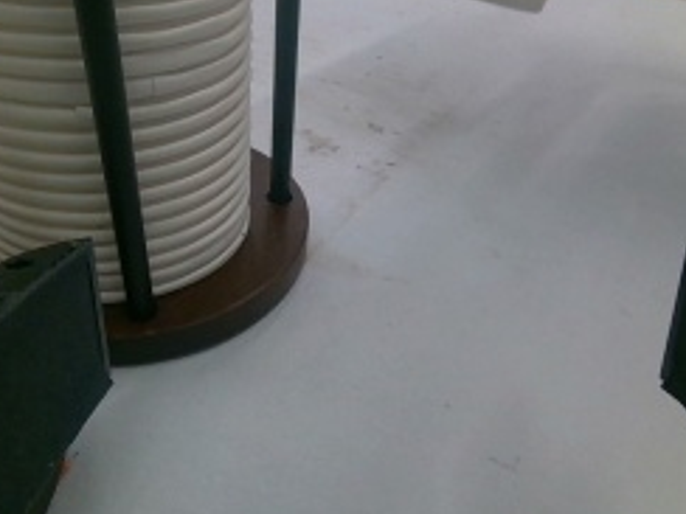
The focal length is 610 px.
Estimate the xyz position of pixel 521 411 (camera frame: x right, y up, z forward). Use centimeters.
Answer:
(4.6, -4.0, 15.8)

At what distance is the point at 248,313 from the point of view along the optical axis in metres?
0.167

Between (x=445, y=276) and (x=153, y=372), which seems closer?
(x=153, y=372)

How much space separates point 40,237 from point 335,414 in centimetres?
8.2

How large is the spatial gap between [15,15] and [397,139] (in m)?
0.178

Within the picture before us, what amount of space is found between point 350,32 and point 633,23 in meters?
0.225

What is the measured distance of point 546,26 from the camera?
0.421 metres

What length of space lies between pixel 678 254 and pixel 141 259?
0.617ft

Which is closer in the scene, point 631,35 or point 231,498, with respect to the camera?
point 231,498

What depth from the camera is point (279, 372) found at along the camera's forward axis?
15.8cm

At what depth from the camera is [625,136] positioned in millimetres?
297

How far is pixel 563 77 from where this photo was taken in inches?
13.76

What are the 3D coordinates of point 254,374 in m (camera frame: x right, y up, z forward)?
(-0.023, -0.030, 0.157)

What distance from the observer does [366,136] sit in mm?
267

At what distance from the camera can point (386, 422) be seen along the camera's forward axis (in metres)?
0.151

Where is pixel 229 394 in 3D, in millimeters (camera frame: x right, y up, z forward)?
(-28, -34, 151)

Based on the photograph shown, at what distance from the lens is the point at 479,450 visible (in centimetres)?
14.7

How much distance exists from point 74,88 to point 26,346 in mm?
67

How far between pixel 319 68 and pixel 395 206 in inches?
4.96

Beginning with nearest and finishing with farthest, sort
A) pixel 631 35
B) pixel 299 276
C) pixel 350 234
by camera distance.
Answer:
1. pixel 299 276
2. pixel 350 234
3. pixel 631 35

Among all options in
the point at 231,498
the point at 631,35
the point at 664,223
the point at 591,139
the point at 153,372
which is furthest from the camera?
the point at 631,35

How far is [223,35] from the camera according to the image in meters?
0.136

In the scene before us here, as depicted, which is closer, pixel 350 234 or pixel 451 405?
pixel 451 405
